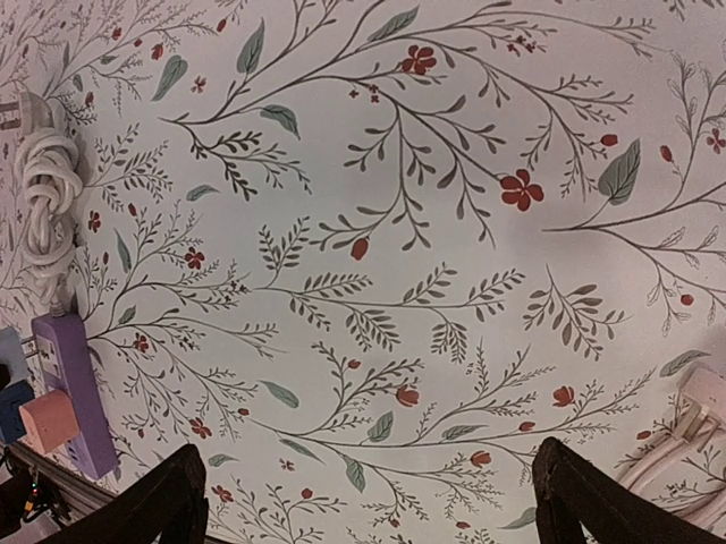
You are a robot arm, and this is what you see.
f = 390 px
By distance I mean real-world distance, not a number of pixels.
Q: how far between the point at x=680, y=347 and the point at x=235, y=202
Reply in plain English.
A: Around 24.7 centimetres.
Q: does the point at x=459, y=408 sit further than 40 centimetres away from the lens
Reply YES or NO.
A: NO
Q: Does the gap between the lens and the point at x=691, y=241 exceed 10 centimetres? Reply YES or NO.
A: YES
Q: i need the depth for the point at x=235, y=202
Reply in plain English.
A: About 19.9 centimetres.
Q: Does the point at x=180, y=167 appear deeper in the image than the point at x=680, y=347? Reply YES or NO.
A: YES
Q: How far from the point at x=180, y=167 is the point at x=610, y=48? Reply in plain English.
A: Close to 23.7 centimetres.
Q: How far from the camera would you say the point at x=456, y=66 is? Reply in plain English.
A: About 15.6 centimetres from the camera.
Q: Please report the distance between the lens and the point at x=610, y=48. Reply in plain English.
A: Approximately 13.4 centimetres.
